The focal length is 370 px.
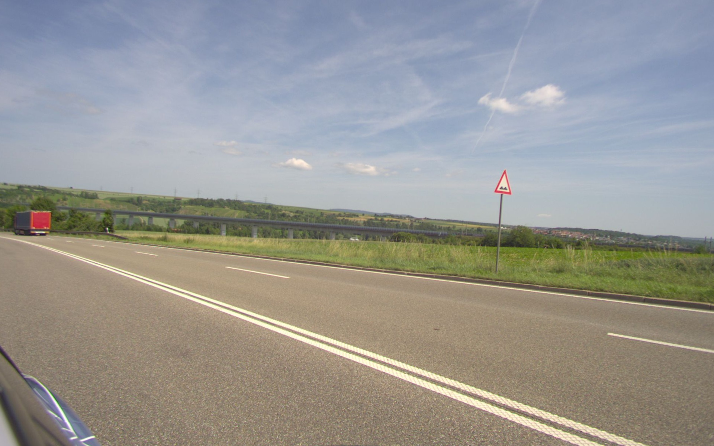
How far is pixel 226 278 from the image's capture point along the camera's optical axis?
1088 cm

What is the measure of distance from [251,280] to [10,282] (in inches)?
255

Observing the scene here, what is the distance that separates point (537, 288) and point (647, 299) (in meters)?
2.12

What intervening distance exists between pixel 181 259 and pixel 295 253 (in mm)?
5491

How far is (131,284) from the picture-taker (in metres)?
9.73

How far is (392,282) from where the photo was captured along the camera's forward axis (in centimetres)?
1045

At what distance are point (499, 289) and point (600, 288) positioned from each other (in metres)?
2.10

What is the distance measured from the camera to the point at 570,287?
28.7ft

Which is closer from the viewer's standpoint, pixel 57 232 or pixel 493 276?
pixel 493 276

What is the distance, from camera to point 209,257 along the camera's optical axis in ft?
62.5

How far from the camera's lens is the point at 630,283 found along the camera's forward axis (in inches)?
350

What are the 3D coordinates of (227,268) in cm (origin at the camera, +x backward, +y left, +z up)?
(-1383, 461, -170)

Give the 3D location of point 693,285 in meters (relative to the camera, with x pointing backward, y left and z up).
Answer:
(-8.31, -7.67, -1.40)

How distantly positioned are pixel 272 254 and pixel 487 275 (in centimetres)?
1160

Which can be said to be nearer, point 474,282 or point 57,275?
point 474,282

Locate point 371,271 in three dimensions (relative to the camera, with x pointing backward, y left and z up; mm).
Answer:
(-12980, -705, -1686)

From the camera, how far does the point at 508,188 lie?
11325 millimetres

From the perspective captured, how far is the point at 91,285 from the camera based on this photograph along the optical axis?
9592mm

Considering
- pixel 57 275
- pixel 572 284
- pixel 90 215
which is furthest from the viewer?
pixel 90 215

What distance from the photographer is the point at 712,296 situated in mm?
7160

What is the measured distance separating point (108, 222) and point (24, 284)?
49793 millimetres

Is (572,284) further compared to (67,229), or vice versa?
(67,229)

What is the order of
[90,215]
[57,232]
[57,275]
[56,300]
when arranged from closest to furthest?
[56,300]
[57,275]
[57,232]
[90,215]
